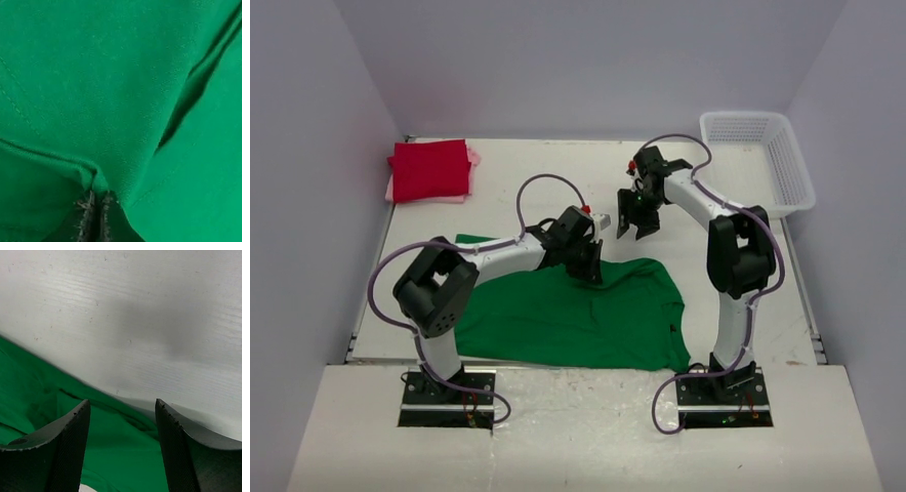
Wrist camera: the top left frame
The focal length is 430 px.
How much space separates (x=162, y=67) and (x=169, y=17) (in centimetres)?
1.9

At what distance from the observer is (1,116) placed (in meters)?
0.152

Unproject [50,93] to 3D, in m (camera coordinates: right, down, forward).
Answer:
(-0.026, -0.010, 0.160)

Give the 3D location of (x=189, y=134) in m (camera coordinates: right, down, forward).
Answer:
(0.031, 0.006, 0.198)

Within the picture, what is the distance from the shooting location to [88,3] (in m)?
0.156

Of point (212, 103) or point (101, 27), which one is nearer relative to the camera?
point (101, 27)

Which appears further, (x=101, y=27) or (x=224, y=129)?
(x=224, y=129)

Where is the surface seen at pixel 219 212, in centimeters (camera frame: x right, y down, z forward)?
(5.3, 4.9, 23.1)

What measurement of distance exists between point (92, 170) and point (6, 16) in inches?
2.65

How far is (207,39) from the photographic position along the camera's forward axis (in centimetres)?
19.1

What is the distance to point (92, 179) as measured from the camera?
174mm

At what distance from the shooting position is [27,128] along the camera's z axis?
0.157 meters

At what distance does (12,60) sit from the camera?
0.150 metres

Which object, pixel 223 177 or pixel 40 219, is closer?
pixel 40 219

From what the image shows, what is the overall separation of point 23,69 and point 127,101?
43mm

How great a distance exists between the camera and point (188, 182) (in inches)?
8.31

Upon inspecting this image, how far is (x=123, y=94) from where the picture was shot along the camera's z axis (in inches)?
6.76

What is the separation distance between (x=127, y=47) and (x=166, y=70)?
18 mm

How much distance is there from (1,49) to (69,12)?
0.088ft

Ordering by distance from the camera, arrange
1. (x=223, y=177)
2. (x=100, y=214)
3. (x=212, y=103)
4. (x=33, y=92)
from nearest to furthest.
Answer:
(x=100, y=214) → (x=33, y=92) → (x=212, y=103) → (x=223, y=177)

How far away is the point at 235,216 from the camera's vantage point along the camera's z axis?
0.239m

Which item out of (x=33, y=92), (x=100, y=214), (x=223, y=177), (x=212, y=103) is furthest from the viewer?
(x=223, y=177)
